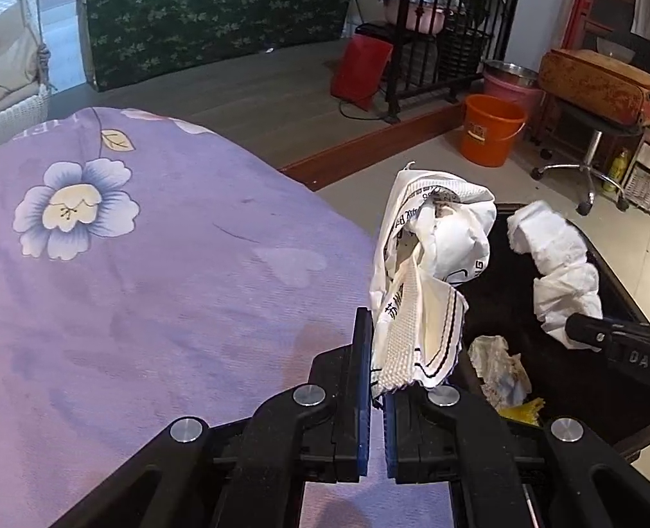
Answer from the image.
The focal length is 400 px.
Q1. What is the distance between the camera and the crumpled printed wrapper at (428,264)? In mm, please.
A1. Approximately 116 mm

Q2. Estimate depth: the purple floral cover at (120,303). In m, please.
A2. Approximately 0.249 m

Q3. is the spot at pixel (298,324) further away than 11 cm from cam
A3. Yes

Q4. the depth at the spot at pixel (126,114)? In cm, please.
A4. Approximately 39.9 cm

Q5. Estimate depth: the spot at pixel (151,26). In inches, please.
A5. Approximately 69.9 in

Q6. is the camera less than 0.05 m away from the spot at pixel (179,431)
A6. No

